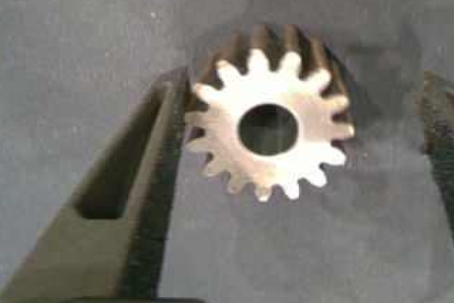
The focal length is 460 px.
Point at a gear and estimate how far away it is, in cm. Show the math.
Location: (269, 134)
Endpoints: (260, 27), (274, 185)
Span in the image = √((274 - 260)² + (185 - 27)²) = 159 px
Actual span ≈ 4.2 cm
Depth = focal length · actual span / span in the image = 460 · 4.2 / 159 = 12.2 cm
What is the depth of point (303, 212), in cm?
15.3
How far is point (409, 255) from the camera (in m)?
0.160
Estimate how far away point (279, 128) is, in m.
0.126
